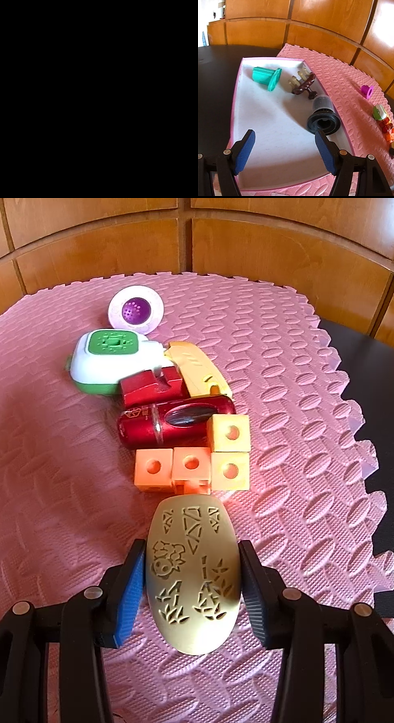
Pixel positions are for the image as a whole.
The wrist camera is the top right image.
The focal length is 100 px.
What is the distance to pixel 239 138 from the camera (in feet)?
0.458

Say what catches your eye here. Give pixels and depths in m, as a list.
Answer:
- black filter cup (323, 116): 0.158 m

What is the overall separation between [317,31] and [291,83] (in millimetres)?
380

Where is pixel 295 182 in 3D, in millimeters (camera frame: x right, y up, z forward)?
(3, -125, 118)

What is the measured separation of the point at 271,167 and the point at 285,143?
4.6cm

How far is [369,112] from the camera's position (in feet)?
0.935

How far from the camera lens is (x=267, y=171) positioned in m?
0.120

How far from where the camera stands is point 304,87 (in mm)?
200

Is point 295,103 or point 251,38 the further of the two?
point 251,38

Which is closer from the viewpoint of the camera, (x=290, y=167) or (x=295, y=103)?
(x=290, y=167)

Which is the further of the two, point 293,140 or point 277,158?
point 293,140

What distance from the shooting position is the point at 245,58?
0.248 m

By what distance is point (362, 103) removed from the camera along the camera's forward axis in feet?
1.000

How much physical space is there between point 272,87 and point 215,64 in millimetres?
310

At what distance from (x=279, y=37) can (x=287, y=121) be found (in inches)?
17.98

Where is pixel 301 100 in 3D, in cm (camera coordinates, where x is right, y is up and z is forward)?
(1.2, -0.5, 23.2)

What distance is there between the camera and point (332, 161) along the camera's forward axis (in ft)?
0.221

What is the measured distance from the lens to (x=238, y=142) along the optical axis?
0.259 feet
